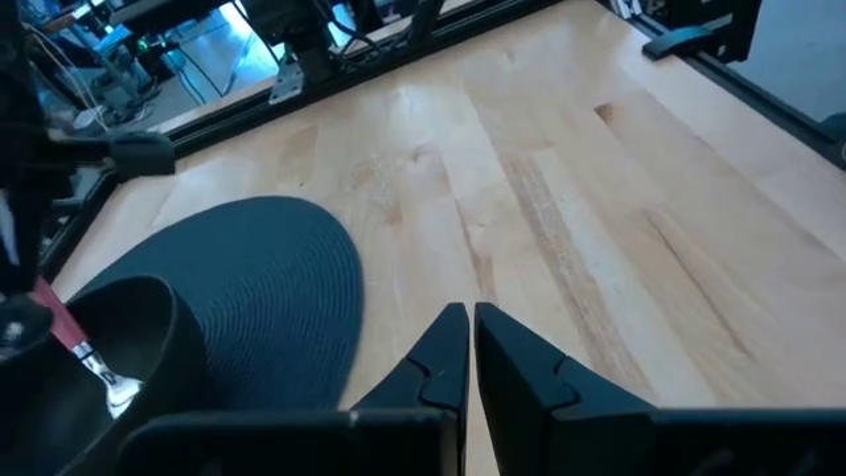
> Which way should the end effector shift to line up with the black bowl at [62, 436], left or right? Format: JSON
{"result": "left"}
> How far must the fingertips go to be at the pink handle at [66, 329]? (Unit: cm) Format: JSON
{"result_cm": 31.5}
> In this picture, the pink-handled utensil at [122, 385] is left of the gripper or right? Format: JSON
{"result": "left"}
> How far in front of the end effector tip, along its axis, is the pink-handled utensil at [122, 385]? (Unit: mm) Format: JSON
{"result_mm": 137}
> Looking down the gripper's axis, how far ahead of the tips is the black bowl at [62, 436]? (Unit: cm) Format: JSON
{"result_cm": 12.0}
